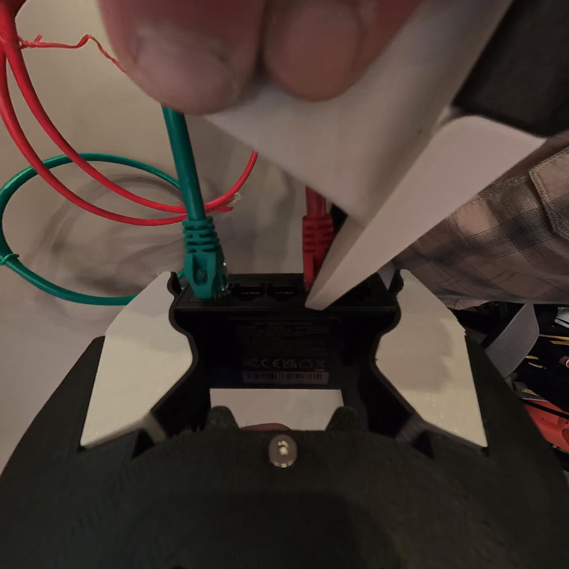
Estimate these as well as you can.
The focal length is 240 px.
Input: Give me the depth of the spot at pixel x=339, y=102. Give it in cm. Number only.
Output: 4.1
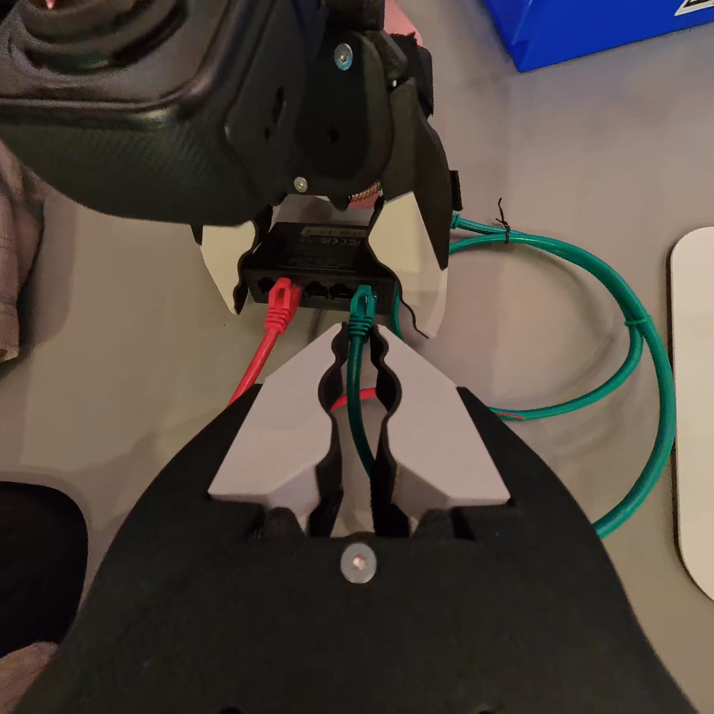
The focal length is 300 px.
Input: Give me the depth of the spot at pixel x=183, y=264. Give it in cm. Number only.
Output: 23.8
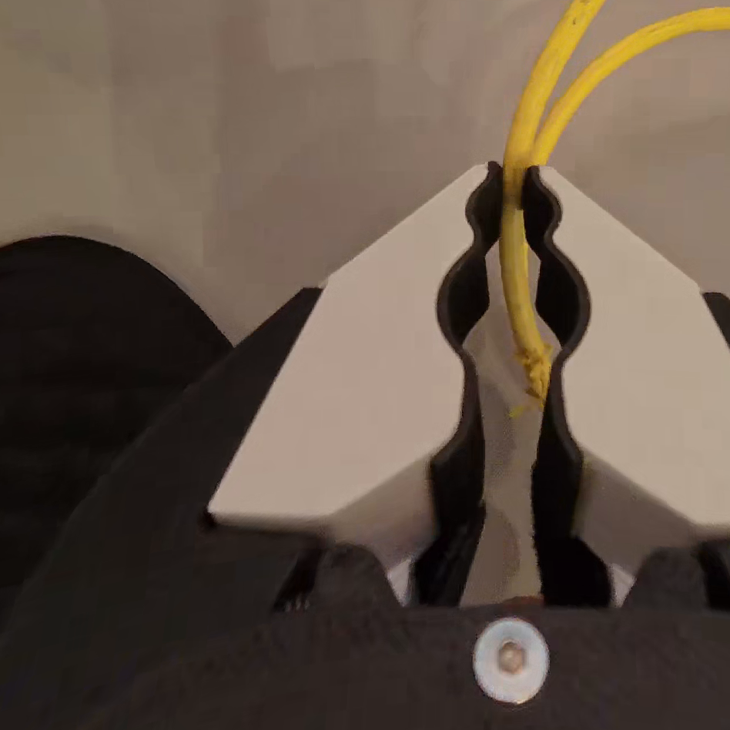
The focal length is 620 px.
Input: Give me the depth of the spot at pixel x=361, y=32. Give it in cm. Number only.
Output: 19.9
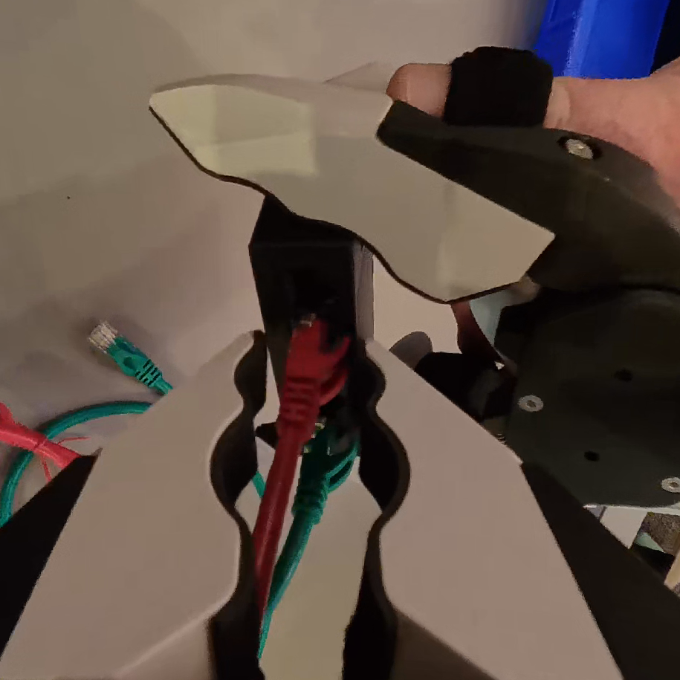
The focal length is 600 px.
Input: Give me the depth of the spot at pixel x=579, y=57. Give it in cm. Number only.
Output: 41.3
